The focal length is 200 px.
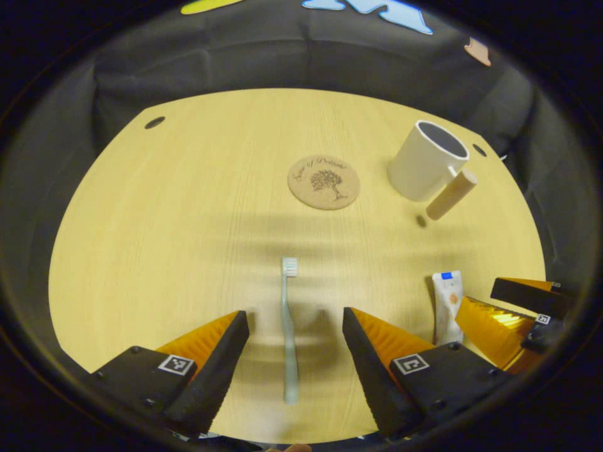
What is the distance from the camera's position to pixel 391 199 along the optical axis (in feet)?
0.864

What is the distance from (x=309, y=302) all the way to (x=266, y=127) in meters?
0.330

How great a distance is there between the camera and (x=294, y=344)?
167 mm

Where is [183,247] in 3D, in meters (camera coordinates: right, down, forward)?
(-0.140, 0.029, 0.209)

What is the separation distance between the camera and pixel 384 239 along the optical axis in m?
0.233

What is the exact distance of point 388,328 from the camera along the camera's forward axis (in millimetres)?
109

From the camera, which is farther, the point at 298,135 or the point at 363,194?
the point at 298,135

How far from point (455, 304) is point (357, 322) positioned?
15.8 centimetres

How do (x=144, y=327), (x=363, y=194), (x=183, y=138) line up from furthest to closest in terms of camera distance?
(x=183, y=138), (x=363, y=194), (x=144, y=327)

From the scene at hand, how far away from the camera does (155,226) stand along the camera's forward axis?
0.713ft

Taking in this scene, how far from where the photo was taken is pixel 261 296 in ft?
0.632

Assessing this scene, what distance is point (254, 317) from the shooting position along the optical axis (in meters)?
0.181

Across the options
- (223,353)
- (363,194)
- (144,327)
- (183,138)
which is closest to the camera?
(223,353)

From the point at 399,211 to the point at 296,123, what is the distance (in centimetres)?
25.8

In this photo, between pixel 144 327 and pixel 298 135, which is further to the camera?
pixel 298 135

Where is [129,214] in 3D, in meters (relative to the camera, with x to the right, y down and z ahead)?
(-0.260, -0.022, 0.222)

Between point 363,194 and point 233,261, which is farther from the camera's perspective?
point 363,194

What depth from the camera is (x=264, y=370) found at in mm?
152

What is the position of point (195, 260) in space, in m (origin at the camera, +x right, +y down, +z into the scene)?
(-0.121, 0.045, 0.203)

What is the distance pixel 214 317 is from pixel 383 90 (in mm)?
751

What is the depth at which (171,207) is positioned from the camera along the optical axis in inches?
9.16

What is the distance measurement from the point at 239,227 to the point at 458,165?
27.9 cm

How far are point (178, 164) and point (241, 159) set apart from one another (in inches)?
4.39
